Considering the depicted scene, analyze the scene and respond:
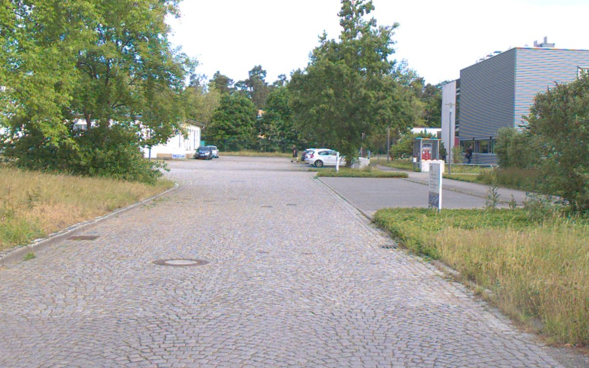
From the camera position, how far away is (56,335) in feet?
22.2

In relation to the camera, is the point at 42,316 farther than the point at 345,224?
No

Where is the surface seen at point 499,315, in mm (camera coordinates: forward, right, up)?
(7795, 2010, -1235)

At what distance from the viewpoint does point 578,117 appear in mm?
16616

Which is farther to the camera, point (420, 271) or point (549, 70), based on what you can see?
point (549, 70)

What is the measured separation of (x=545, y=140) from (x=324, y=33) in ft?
127

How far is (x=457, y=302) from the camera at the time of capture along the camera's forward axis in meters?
8.49

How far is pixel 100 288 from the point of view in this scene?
9.07 metres

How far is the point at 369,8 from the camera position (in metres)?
56.2

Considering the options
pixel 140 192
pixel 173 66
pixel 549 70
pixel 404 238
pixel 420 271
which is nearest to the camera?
pixel 420 271

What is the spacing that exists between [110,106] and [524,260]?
64.7 ft

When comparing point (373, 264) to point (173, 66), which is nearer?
point (373, 264)

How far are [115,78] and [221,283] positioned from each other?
54.6 ft

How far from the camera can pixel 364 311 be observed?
25.6ft

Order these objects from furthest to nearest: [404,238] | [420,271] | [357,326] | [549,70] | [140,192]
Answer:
[549,70]
[140,192]
[404,238]
[420,271]
[357,326]

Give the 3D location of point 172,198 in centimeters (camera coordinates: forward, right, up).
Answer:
(2492, -384, -42)

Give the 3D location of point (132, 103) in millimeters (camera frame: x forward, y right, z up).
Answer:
(28270, -5819, 2738)

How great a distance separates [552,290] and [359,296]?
2.08 meters

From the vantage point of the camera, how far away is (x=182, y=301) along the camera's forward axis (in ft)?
27.0

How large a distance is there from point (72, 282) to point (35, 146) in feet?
66.5

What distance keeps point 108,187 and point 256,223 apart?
6.63 meters

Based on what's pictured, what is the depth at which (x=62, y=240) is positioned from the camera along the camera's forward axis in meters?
13.4

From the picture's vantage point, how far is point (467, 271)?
10.1m
